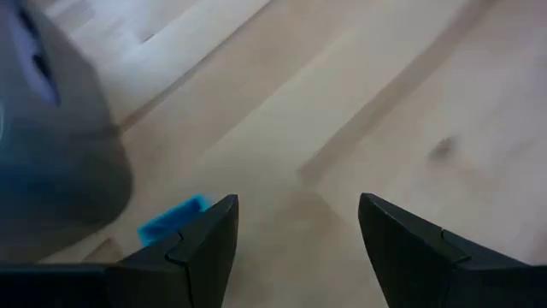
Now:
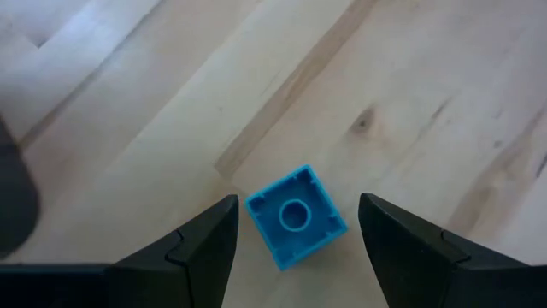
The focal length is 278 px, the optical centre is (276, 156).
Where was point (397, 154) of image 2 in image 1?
[475, 184]
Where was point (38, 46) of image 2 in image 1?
[143, 41]
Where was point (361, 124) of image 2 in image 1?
[444, 151]
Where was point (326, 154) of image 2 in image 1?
[405, 175]
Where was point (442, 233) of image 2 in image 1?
on the gripper
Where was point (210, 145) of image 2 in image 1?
[295, 152]
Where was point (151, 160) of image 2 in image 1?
[238, 159]
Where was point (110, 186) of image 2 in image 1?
[198, 178]
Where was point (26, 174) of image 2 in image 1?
[122, 156]
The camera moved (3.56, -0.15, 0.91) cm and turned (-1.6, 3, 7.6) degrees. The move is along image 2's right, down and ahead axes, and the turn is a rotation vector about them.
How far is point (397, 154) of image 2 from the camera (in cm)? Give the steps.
Match in image 1: (475, 184)
Lens distortion: small
Corrected for the turn = (475, 184) rotated by (1.6, -3, -7.6) degrees = (455, 151)
Parallax in x = 455 − 397 = 58 px
Pixels from centre = 455 − 276 = 179 px
Depth = (focal length × move right − pixels from centre × move ahead) ÷ parallax = (278 × 3.56 − 179 × 0.91) ÷ 58 = (989.68 − 162.89) ÷ 58 = 826.79 ÷ 58 = 14.3 cm
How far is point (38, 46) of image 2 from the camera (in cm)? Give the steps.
Match in image 1: (143, 41)
Lens distortion: small
Corrected for the turn = (143, 41) rotated by (1.6, -3, -7.6) degrees = (108, 49)
Parallax in x = 108 − 38 = 70 px
Pixels from centre = 108 − 276 = -168 px
Depth = (focal length × move right − pixels from centre × move ahead) ÷ parallax = (278 × 3.56 − (-168) × 0.91) ÷ 70 = (989.68 − (-152.88)) ÷ 70 = 1142.56 ÷ 70 = 16.3 cm
